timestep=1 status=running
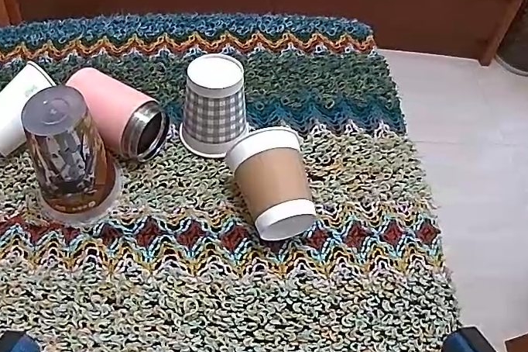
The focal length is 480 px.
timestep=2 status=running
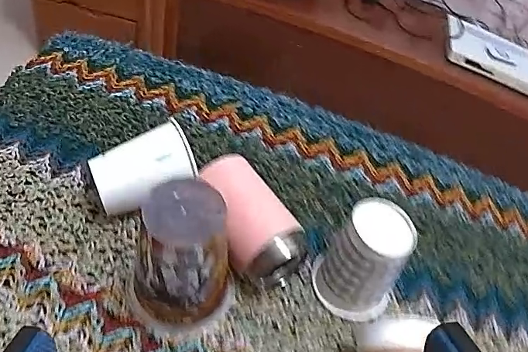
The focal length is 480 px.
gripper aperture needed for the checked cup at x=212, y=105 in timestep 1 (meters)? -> 0.059
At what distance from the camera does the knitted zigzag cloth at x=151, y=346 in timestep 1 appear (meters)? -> 0.374
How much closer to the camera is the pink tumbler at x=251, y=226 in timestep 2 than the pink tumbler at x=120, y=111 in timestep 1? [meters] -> 0.061
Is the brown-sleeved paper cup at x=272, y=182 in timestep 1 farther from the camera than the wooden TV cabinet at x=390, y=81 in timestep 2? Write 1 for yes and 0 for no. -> 0
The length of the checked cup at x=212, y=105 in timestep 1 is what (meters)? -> 0.102
